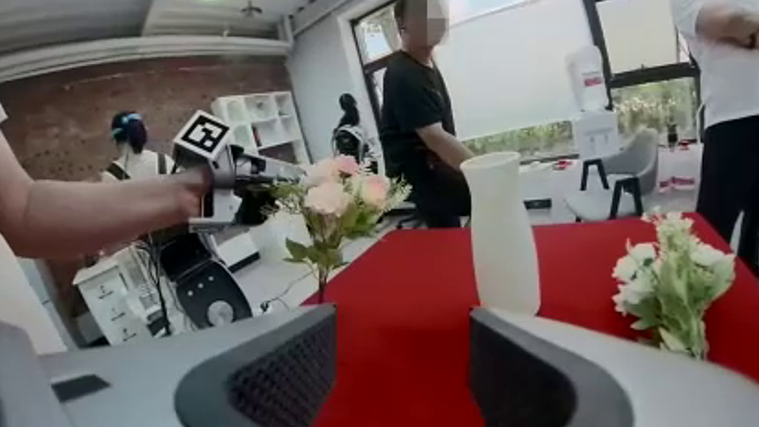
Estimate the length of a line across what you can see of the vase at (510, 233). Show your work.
Physical size ~ 8.0 cm
Edge pixels: (472, 238), (532, 231)
Apparent size = sqrt((532 - 472)**2 + (238 - 231)**2) = 60 px
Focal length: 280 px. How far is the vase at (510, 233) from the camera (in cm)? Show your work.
Distance = focal length * physical size / apparent size = 280 * 8.0 / 60 = 37.3 cm
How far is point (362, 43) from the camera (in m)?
3.414
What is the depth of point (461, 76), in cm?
298.4
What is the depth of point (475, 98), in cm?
298.3
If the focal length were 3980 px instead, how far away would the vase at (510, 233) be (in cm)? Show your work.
Distance = focal length * physical size / apparent size = 3980 * 8.0 / 60 = 530.7 cm
